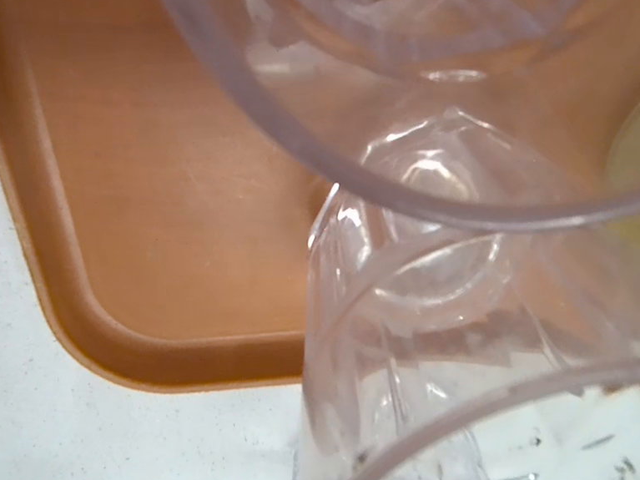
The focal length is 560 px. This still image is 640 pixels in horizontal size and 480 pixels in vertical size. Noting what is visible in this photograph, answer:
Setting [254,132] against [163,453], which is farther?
[163,453]

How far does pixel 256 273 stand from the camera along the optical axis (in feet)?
0.569

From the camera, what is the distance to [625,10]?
0.143m

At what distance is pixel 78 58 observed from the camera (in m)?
0.135

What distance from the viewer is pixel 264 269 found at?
0.567ft

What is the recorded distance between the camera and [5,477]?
21.3 centimetres

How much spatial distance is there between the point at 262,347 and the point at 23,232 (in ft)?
0.264

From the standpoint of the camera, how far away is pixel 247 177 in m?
0.156

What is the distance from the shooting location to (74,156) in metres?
0.148

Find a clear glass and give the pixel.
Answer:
(365, 322)

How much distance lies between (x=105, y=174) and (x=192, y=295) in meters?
0.045

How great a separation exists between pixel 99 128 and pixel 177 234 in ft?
0.118

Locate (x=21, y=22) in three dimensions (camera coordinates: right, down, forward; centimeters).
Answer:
(-7.1, -4.9, 12.9)

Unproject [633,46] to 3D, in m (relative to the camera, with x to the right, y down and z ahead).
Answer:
(0.083, -0.048, 0.148)

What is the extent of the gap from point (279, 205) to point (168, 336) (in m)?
0.057

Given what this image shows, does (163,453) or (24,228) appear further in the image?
(163,453)

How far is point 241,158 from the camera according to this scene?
0.153 m
